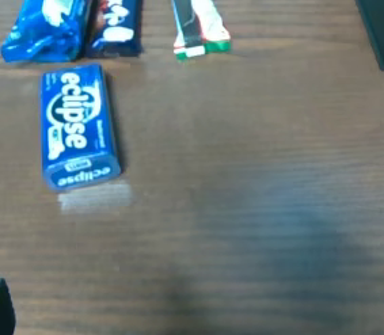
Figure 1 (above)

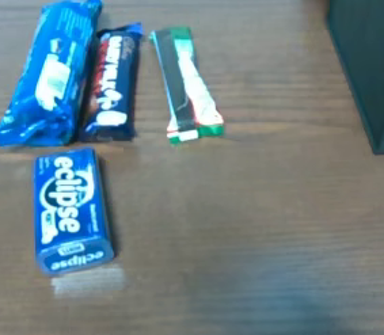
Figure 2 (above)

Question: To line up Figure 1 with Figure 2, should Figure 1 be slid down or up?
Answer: down

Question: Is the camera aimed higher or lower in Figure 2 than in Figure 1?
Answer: higher

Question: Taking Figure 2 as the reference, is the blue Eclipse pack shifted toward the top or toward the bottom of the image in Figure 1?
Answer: toward the top

